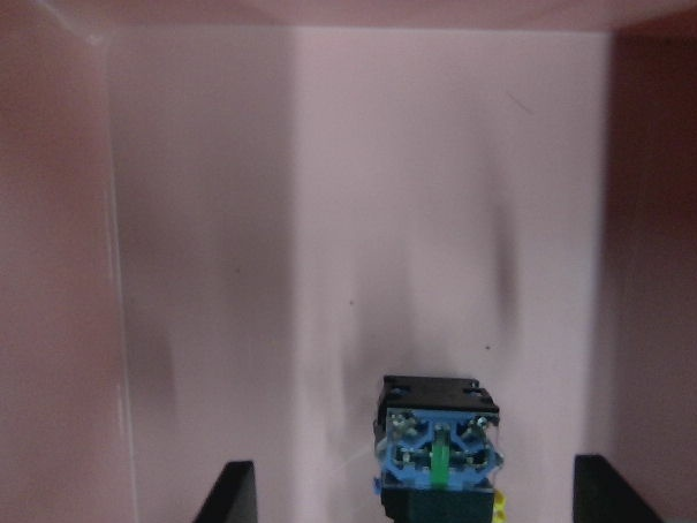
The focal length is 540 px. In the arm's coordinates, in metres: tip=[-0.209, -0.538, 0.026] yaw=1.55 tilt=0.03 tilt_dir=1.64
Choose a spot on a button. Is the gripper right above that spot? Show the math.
Button: pixel (439, 455)
Spot straight below the gripper: (411, 470)
Offset right in the image ≈ 0.008 m
Offset up in the image ≈ 0.009 m
Image right, in the arm's axes = (cos(yaw), sin(yaw)) = (cos(1.55), sin(1.55)) = (0.021, 1.000)
Image up, in the arm's axes = (-sin(yaw), cos(yaw)) = (-1.000, 0.021)
Move = offset right × image right + offset up × image up = 0.008 × (0.021, 1.000) + 0.009 × (-1.000, 0.021) = (-0.009, 0.008) m
Target = tip + move = (-0.209, -0.538) + (-0.009, 0.008) = (-0.218, -0.530) m
Length of the move = √((-0.009)² + 0.008²) = 0.012 m
Lined up (within 0.02 m)? 0.012 < 0.02, so yes
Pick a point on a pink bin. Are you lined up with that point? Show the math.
Pink bin: pixel (68, 288)
Spot straight below the gripper: (411, 470)
Offset right in the image ≈ -0.094 m
Offset up in the image ≈ 0.058 m
Image right, in the arm's axes = (cos(yaw), sin(yaw)) = (cos(1.55), sin(1.55)) = (0.021, 1.000)
Image up, in the arm's axes = (-sin(yaw), cos(yaw)) = (-1.000, 0.021)
Move = offset right × image right + offset up × image up = -0.094 × (0.021, 1.000) + 0.058 × (-1.000, 0.021) = (-0.060, -0.093) m
Target = tip + move = (-0.209, -0.538) + (-0.060, -0.093) = (-0.269, -0.631) m
Length of the move = √((-0.060)² + (-0.093)²) = 0.111 m
Lined up (within 0.02 m)? 0.111 ≥ 0.02, so no
